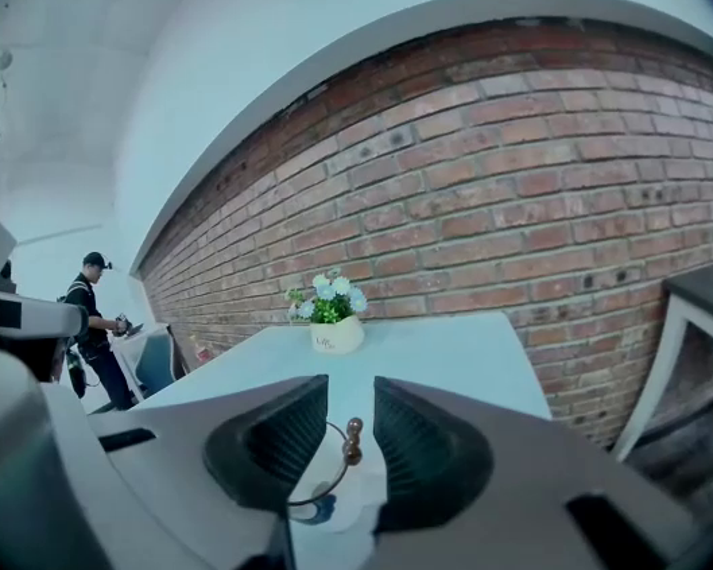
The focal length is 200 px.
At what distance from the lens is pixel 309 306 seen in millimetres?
409

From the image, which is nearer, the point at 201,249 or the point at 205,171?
the point at 205,171

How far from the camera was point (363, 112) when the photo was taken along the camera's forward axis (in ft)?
1.366

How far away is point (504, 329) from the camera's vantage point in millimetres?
357

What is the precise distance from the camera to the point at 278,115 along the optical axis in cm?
50.3

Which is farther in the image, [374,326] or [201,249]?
[201,249]

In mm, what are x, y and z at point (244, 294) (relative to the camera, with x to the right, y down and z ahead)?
(-477, 42, 798)

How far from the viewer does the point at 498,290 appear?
0.416 m

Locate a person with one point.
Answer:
(93, 311)

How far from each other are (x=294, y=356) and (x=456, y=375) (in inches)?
14.62

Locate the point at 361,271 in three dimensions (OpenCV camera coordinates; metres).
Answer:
(0.015, -0.036, 0.545)

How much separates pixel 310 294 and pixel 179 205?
884 mm

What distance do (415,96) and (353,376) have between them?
0.624 m

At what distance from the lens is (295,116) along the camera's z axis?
0.486 meters

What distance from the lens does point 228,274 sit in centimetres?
81.6

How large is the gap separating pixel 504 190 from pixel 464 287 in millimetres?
234

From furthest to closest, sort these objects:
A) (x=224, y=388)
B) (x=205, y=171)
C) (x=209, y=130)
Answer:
(x=205, y=171) → (x=209, y=130) → (x=224, y=388)

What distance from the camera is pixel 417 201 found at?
0.438 m
